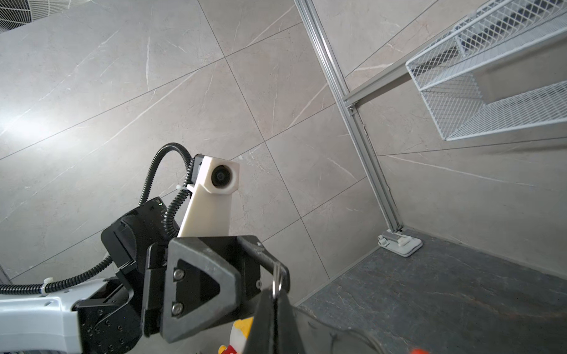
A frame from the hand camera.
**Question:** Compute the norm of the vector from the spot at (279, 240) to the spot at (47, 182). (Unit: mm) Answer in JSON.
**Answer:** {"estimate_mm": 633}

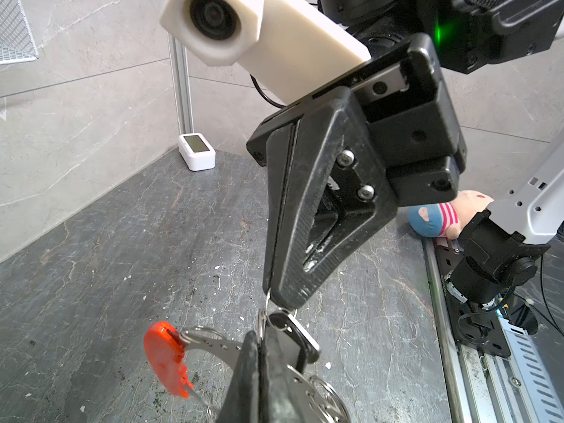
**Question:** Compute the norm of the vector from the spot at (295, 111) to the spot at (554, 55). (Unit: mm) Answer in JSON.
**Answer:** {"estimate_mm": 685}

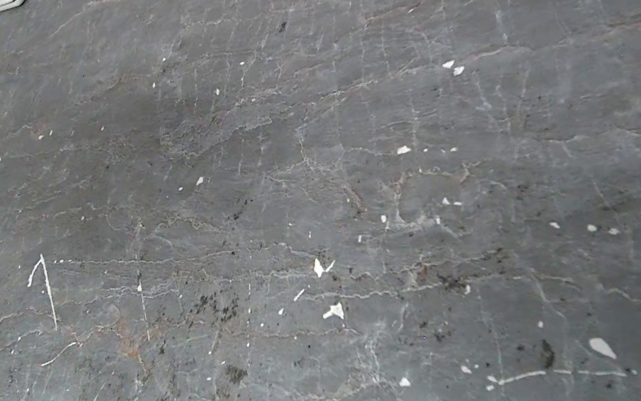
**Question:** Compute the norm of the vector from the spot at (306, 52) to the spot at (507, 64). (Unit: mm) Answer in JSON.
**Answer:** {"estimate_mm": 128}

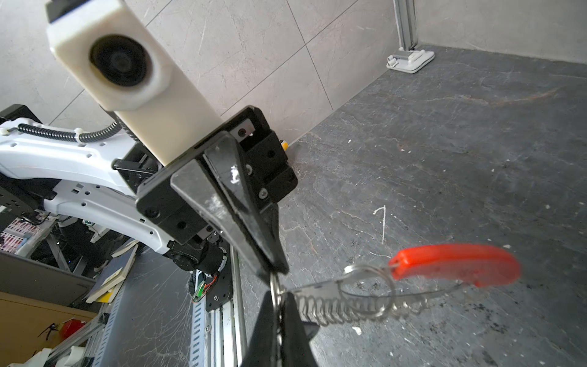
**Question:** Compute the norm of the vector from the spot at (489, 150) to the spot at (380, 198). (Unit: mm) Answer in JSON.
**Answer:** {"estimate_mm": 176}

